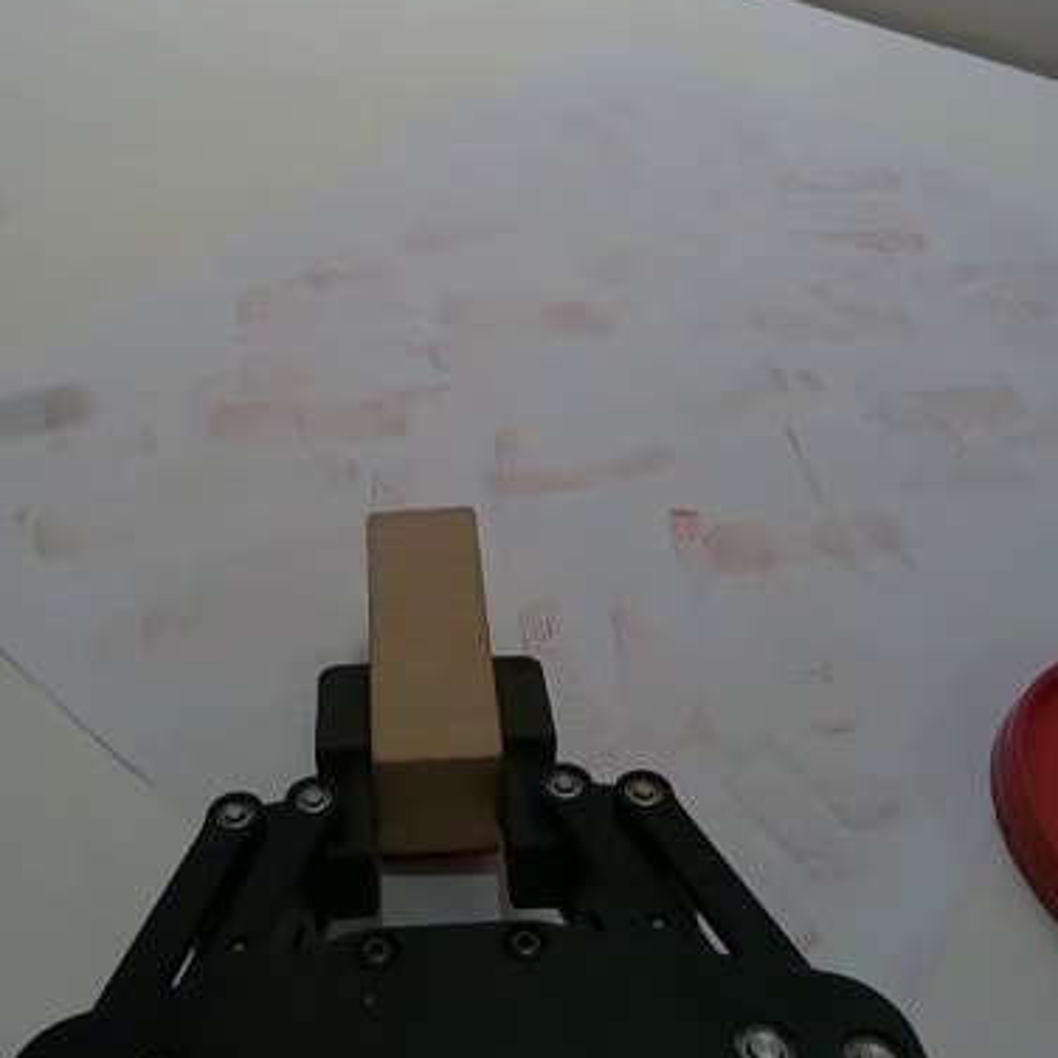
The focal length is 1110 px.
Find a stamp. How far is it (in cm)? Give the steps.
Pixel: (426, 597)
Opposite edges: (428, 511), (440, 857)
Apparent size = √((440 − 428)² + (857 − 511)²) = 346 px
Actual size ≈ 5.3 cm
Depth = focal length × actual size / apparent size = 1110 × 5.3 / 346 = 17.0 cm
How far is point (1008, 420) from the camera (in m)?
0.256
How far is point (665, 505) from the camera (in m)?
0.233
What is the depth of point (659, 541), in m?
0.226
